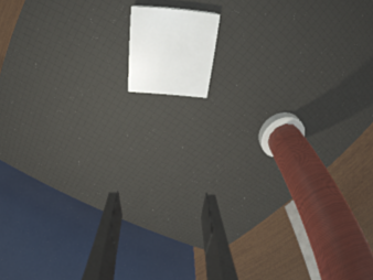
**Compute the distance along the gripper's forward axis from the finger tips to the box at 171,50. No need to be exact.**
Around 0.27 m

